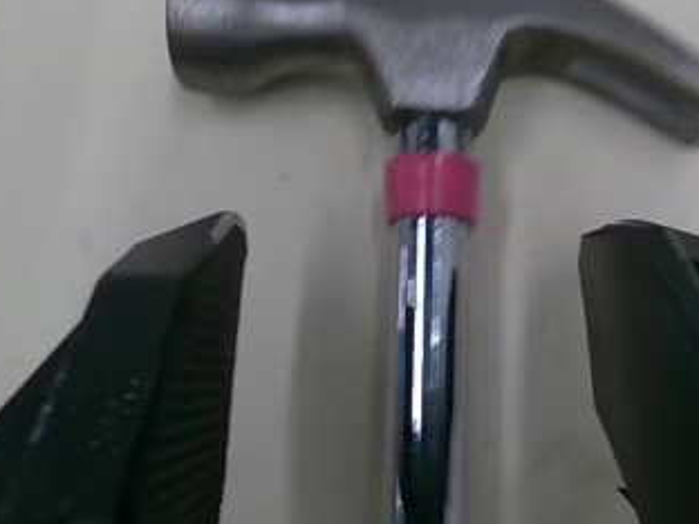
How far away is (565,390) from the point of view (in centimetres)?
10.8

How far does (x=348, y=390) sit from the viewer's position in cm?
11.2

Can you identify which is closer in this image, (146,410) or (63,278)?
(146,410)

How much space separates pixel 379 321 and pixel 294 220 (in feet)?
0.058

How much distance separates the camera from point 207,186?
0.120 metres

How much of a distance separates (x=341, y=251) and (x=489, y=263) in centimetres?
1.9

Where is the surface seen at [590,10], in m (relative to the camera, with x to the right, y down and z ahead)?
(0.031, -0.032, 0.110)

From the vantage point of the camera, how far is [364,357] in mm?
112

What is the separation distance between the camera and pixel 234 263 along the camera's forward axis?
0.103 meters

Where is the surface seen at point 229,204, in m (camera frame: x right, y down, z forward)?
(-0.016, -0.008, 0.119)

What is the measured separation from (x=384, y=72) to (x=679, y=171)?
0.041 metres

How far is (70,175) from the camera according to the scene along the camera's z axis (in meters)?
0.122

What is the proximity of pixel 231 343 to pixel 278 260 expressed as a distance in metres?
0.018

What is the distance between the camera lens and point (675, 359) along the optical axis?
7.6cm

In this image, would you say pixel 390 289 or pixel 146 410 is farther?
pixel 390 289

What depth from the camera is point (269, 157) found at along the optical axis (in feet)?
0.394

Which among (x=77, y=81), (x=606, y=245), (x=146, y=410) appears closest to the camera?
(x=146, y=410)

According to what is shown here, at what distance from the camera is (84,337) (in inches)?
2.81

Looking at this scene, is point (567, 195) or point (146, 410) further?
point (567, 195)

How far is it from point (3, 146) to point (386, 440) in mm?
68

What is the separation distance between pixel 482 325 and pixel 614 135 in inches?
1.23

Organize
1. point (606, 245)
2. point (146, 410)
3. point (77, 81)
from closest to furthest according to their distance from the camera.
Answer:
point (146, 410) → point (606, 245) → point (77, 81)

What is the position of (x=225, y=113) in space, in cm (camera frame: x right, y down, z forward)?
(-1.8, -2.1, 12.2)
